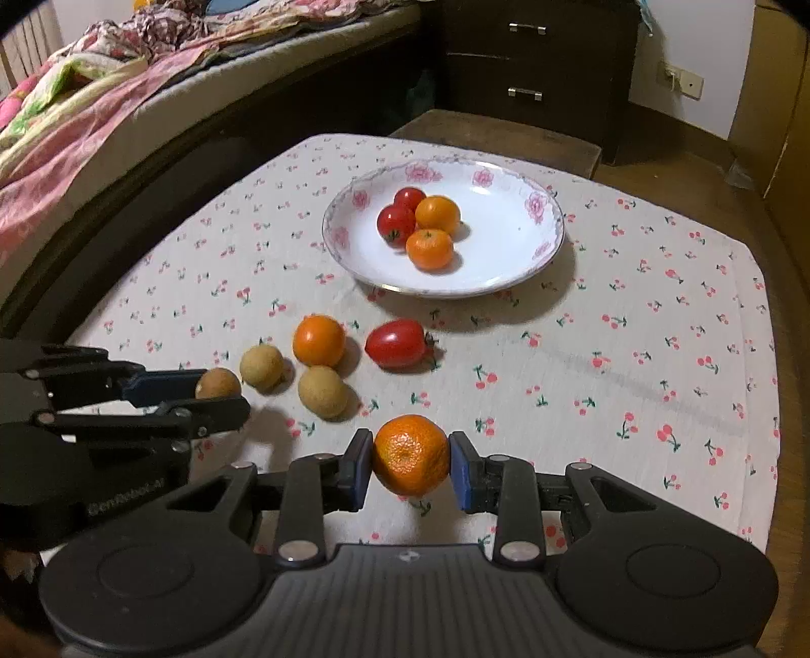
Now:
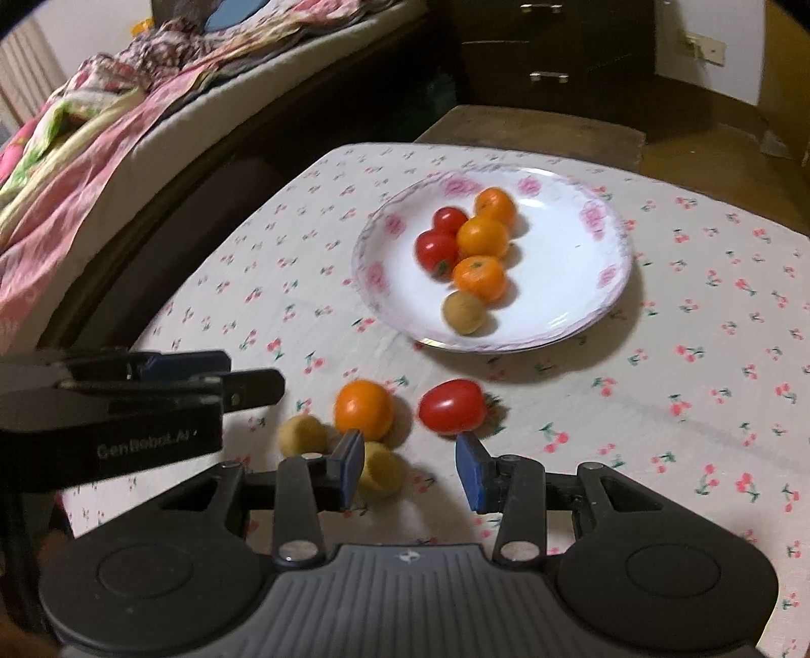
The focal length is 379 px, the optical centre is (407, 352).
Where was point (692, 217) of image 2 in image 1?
[630, 216]
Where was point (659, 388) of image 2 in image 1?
[583, 345]
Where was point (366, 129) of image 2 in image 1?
[344, 123]
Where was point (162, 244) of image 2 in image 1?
[147, 202]
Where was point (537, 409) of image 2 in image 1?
[470, 353]
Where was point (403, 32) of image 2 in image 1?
[393, 37]
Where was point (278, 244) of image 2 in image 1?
[255, 211]
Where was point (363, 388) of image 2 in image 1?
[321, 321]
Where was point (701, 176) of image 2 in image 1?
[661, 198]
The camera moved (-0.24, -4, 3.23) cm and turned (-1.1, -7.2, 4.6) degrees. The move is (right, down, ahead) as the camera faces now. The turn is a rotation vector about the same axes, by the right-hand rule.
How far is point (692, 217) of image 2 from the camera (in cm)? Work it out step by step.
Same point in image 1: (630, 216)
Lens distortion: too large to triangulate
Depth by eye ≈ 24.1 cm
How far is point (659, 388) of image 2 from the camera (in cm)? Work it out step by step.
Same point in image 1: (583, 345)
Lens distortion: too large to triangulate
Depth by eye ≈ 18.5 cm
